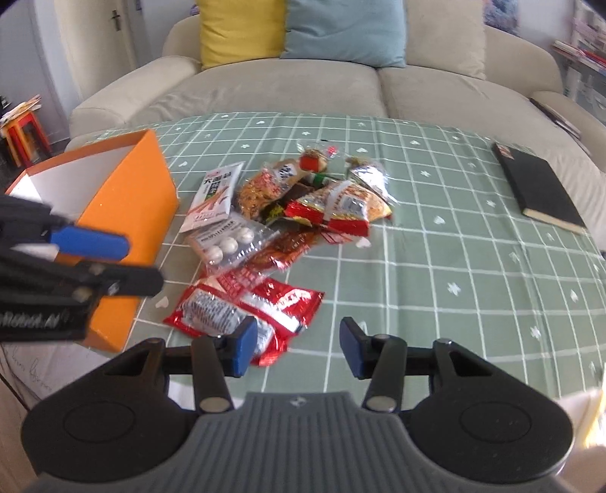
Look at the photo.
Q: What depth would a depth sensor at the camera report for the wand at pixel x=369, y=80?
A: I can't see the wand here.
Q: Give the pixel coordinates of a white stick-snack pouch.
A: x=213, y=195
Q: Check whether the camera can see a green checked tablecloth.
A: Yes
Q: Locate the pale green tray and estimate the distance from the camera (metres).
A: This image doesn't seem to have a pale green tray in it.
